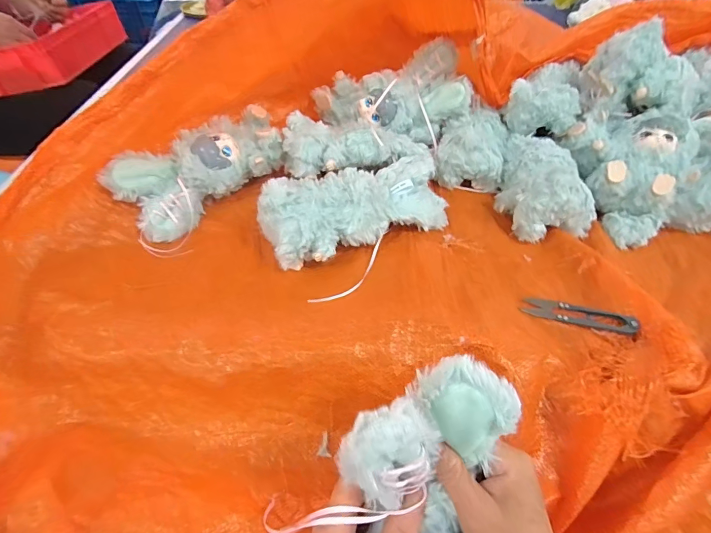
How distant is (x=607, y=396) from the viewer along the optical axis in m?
0.35

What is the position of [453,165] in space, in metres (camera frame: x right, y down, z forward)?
(0.130, -0.134, 0.532)

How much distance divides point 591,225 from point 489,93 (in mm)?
243

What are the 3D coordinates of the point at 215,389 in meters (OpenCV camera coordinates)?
(-0.128, 0.113, 0.366)

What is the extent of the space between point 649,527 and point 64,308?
21.26 inches

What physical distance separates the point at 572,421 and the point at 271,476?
0.885 ft

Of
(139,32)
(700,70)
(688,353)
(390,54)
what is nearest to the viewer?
(688,353)

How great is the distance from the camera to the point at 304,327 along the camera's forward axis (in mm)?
380

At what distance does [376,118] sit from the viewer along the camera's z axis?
578mm

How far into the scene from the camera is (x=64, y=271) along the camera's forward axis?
0.41 meters

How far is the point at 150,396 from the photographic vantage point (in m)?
0.37

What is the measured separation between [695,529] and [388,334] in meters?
0.40

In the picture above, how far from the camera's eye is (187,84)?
467mm

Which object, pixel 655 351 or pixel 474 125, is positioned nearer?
pixel 655 351

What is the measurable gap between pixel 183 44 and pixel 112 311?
286 millimetres

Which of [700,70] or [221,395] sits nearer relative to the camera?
[221,395]

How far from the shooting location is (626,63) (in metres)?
0.49

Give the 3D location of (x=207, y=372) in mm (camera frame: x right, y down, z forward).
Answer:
(-134, 96, 362)

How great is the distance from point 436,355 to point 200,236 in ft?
1.00

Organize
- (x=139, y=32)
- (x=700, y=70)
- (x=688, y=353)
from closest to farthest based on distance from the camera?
(x=688, y=353)
(x=700, y=70)
(x=139, y=32)

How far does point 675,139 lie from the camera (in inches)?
18.96

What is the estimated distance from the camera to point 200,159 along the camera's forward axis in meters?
0.49
